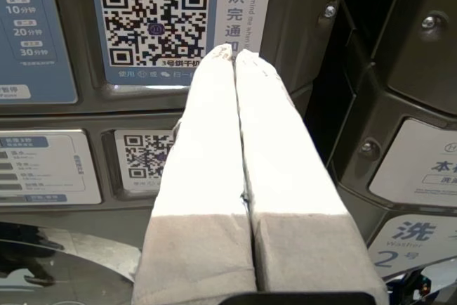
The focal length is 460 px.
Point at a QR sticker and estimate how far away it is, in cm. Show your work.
Location: (154, 15)
Opposite edges: (104, 26), (206, 26)
Span in the image = 206 − 104 = 102 px
True span ≈ 6.0 cm
Distance = focal length × true span / span in the image = 460 × 6.0 / 102 = 27.1 cm
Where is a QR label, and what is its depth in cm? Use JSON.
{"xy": [142, 145], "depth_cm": 35.6}
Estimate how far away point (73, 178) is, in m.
0.378
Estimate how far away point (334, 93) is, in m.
0.412
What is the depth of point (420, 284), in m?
0.576
